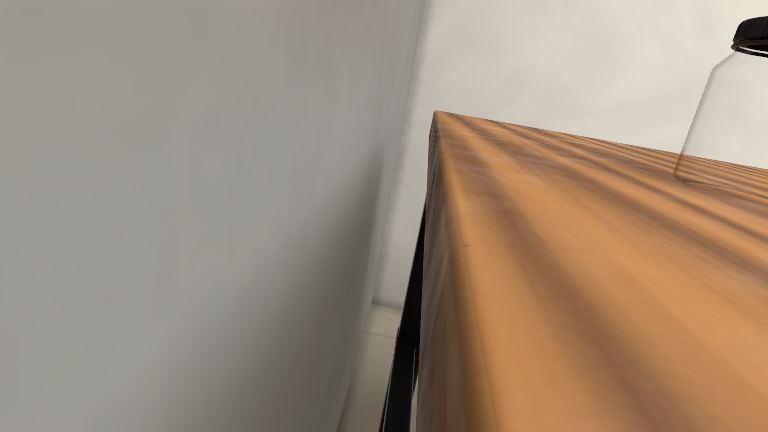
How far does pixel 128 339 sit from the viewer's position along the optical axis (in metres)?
0.117

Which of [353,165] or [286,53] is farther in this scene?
[353,165]

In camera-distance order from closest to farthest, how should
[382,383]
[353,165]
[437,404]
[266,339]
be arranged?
[437,404], [266,339], [353,165], [382,383]

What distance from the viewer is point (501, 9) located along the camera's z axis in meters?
1.315

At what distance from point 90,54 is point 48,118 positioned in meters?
0.016

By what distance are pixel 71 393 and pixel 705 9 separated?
5.476 feet

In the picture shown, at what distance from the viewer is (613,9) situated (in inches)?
50.54

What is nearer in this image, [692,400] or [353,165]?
[692,400]

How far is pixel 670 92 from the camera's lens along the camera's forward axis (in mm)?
1331

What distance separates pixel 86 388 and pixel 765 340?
148 mm

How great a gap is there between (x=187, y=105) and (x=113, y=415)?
0.288 ft

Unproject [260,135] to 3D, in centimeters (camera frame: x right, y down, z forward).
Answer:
(-5.3, -3.4, 18.4)

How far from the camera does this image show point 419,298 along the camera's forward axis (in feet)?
2.473

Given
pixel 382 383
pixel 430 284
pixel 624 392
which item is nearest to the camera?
pixel 624 392

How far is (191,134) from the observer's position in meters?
0.129

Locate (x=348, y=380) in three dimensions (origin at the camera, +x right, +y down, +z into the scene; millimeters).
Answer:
(-93, 433, 1133)

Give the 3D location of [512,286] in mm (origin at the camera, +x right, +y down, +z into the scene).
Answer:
(26, 14, 87)

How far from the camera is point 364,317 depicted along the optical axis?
4.362ft

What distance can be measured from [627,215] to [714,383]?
120 mm

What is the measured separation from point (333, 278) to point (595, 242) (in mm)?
385

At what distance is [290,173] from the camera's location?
24.0 centimetres

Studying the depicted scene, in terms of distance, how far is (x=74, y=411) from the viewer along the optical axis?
0.101m

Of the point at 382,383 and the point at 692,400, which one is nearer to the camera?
the point at 692,400
